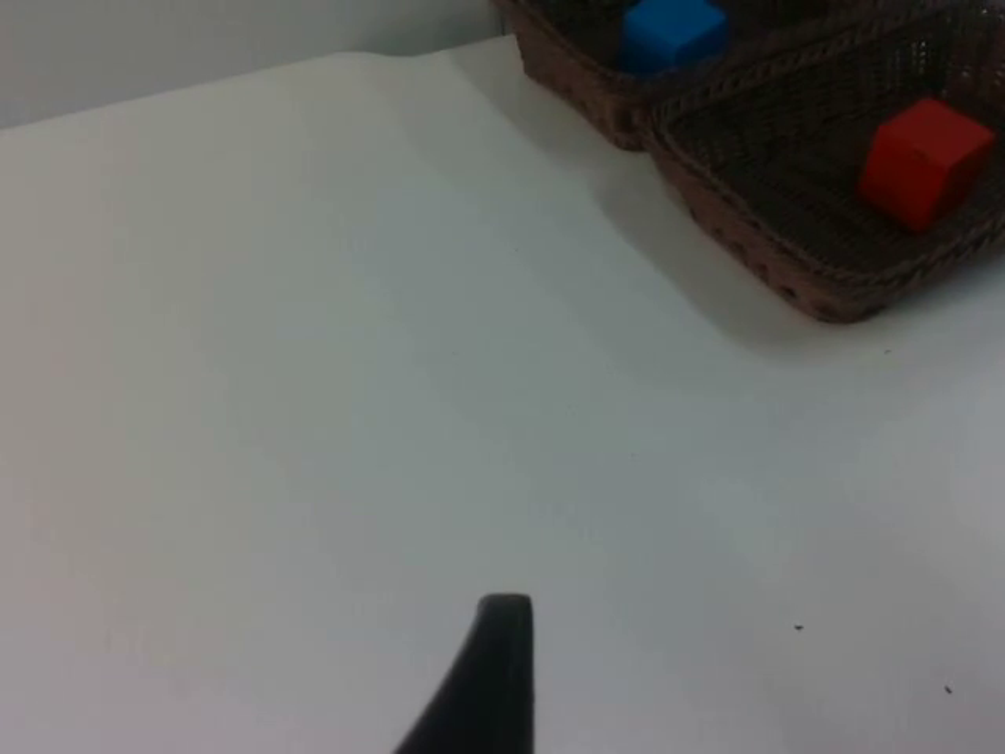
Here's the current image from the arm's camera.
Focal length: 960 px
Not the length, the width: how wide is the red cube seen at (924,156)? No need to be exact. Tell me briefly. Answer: The red cube seen at (924,156): about 0.06 metres.
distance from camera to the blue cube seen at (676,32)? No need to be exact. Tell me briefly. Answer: Approximately 0.63 metres.
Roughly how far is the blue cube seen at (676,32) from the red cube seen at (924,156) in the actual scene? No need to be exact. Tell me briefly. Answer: They're about 0.18 metres apart.
